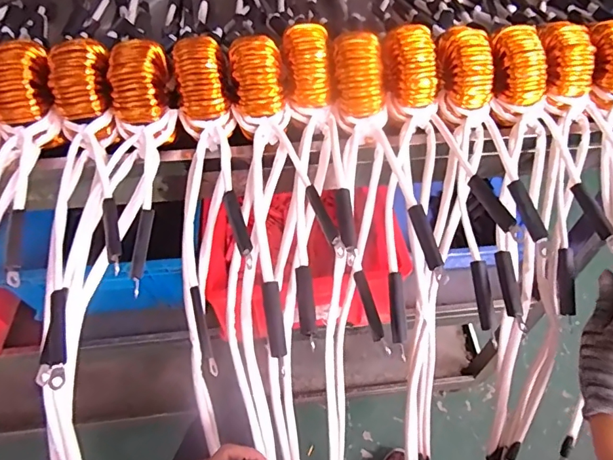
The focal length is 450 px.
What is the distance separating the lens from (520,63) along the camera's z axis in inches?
16.67

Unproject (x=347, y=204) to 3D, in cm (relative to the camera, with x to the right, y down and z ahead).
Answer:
(3.7, -2.3, 39.2)

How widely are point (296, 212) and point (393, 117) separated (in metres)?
0.141

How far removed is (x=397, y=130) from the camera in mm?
451

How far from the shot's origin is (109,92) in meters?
0.425

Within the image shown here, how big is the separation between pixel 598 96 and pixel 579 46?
0.054m

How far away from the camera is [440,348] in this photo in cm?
113.6

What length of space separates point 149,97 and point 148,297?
0.401 metres

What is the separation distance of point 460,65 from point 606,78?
156mm

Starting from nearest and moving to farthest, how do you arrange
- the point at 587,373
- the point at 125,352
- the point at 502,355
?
the point at 587,373, the point at 502,355, the point at 125,352

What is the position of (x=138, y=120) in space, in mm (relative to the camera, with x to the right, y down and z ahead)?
(-151, -99, 423)

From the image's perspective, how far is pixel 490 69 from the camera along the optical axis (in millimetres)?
425

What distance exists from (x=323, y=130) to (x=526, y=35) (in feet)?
0.716

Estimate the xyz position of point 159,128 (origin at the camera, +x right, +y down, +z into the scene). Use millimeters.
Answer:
(-135, -94, 431)

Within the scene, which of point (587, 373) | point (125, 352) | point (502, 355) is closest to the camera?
point (587, 373)

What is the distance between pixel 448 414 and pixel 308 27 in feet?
3.587

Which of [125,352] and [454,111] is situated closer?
[454,111]

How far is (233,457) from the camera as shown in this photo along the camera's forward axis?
0.365m

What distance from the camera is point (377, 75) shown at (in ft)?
1.369

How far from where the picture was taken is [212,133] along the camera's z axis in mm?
430

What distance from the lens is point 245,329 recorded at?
38.7 centimetres

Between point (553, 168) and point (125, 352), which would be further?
point (125, 352)
